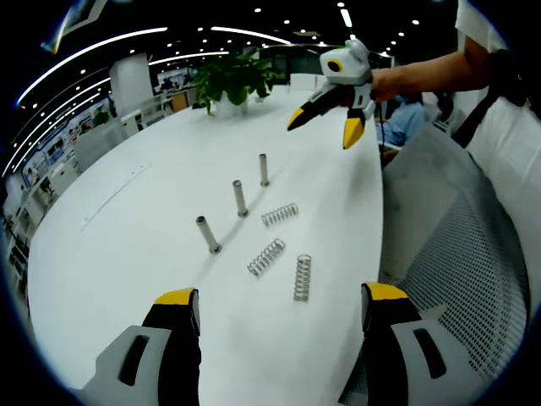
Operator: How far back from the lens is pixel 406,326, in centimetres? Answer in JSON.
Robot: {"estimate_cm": 5.1}
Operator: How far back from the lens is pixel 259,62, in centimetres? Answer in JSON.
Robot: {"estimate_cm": 51.8}
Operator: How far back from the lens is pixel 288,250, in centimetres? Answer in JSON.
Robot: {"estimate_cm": 22.1}
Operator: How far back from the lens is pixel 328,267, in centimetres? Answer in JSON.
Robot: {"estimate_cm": 20.1}
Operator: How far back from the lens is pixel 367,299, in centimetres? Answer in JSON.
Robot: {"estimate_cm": 8.2}
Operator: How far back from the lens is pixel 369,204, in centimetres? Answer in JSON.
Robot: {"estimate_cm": 27.7}
